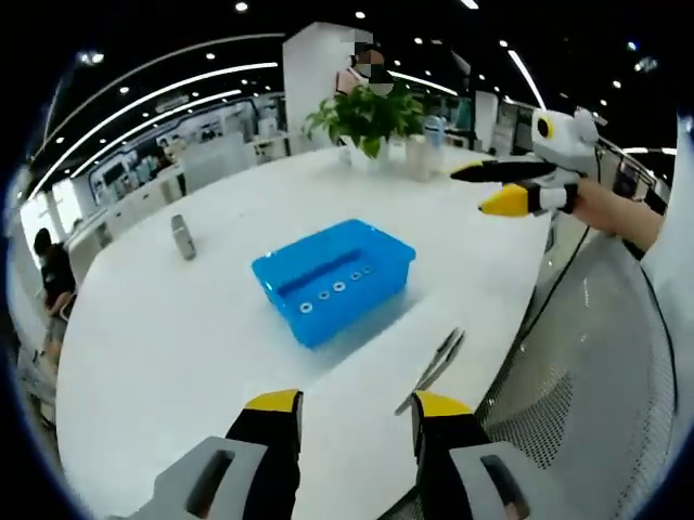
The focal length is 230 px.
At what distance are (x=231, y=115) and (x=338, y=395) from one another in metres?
4.894

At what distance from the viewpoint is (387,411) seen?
18.1cm

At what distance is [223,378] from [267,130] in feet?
11.064

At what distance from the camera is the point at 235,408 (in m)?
0.176

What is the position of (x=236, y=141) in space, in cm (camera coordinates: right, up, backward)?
(-86.3, 98.0, -121.4)

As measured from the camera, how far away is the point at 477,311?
0.863ft

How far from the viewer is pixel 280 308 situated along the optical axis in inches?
8.34

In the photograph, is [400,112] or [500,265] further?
[400,112]

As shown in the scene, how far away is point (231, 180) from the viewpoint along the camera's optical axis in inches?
31.13

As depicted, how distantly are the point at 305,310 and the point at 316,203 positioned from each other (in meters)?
0.332

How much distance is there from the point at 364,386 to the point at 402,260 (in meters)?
0.142

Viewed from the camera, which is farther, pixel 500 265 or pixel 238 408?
pixel 500 265

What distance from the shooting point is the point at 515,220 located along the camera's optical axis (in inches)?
18.31

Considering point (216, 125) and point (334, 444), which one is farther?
point (216, 125)

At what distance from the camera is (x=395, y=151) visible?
1.034 m

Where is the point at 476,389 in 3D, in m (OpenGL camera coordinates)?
(0.115, -0.107, -0.188)

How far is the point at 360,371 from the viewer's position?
213mm

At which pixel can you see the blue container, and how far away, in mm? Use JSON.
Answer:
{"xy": [337, 276], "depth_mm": 312}

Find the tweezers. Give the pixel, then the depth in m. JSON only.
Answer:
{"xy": [436, 363], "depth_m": 0.215}
